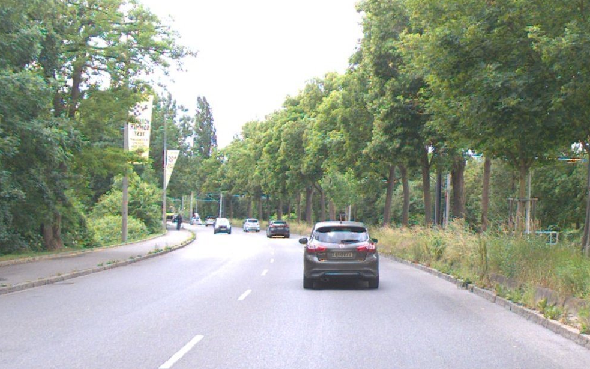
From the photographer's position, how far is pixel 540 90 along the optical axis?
18279 millimetres

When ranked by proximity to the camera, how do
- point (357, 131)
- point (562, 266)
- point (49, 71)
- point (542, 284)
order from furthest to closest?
point (357, 131), point (49, 71), point (542, 284), point (562, 266)

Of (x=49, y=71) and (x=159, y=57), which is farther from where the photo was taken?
(x=159, y=57)

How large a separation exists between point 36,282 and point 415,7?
1054cm

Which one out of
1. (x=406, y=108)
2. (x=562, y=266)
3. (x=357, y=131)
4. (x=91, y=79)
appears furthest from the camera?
(x=357, y=131)

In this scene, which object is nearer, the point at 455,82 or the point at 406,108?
the point at 455,82

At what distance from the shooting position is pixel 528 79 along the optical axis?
1790 cm

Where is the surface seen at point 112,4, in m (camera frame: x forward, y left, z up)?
(37.52, 6.80, 6.41)

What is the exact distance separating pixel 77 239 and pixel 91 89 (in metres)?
6.03

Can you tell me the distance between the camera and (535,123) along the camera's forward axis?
21.1 m

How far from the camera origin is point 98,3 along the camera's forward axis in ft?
124

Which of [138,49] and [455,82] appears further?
[138,49]

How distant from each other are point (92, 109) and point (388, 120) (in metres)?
11.3

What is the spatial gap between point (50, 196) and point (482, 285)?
60.0 ft

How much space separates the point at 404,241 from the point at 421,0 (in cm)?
2117

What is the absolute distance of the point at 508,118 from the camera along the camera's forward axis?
60.6 ft

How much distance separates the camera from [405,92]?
130 feet

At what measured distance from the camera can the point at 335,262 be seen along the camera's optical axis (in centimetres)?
2150

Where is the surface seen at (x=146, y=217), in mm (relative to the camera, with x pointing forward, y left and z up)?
(77819, 11593, -2496)

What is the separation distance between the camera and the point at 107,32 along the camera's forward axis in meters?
37.5

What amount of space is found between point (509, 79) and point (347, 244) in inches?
224

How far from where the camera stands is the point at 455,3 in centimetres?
1887

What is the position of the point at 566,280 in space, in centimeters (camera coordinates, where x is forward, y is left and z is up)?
(1527, -438, -147)
